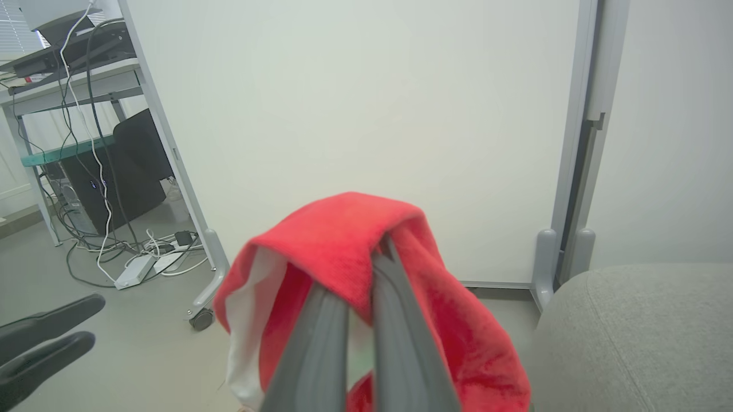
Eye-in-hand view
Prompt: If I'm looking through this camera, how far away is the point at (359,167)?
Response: roughly 689 millimeters

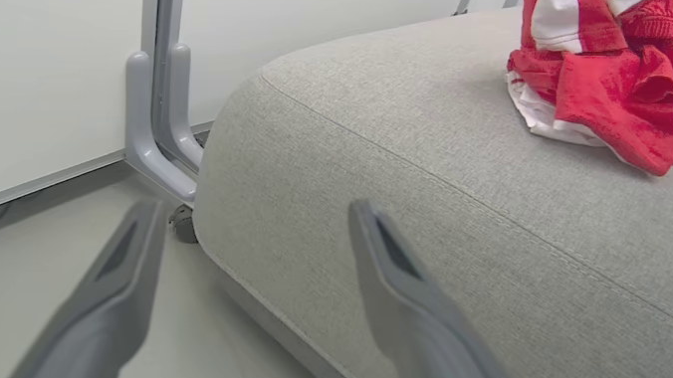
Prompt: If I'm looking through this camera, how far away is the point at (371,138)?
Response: roughly 419 millimeters

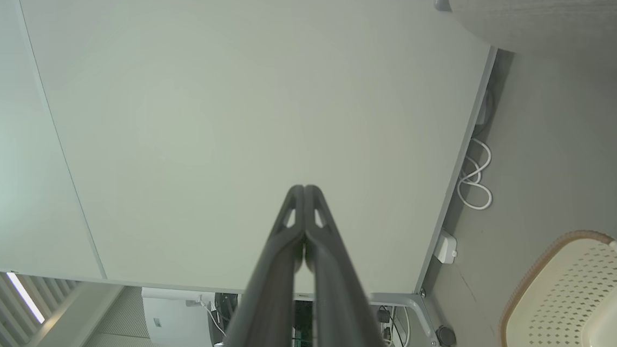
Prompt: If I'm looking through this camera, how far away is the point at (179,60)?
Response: roughly 649 millimeters

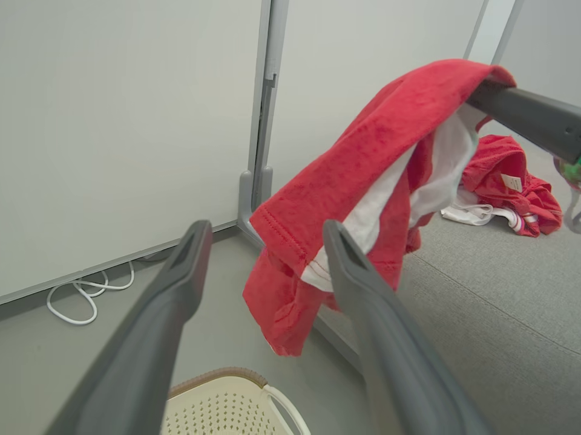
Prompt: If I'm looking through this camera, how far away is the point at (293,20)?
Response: roughly 709 millimeters

